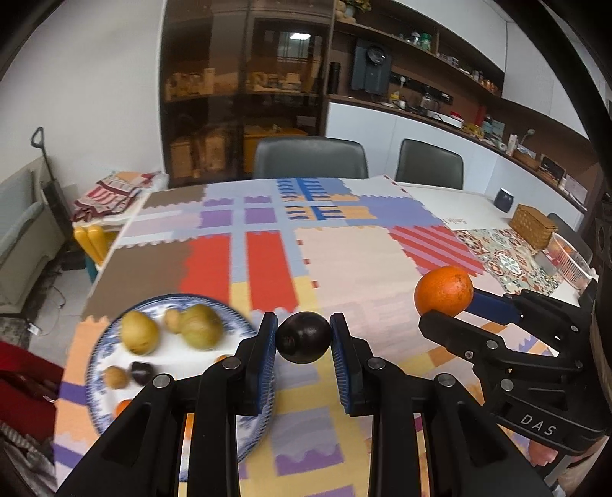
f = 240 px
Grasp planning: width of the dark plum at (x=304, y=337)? Looks like 2.8 centimeters.
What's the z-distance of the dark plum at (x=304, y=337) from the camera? Roughly 10.4 centimeters from the viewpoint.
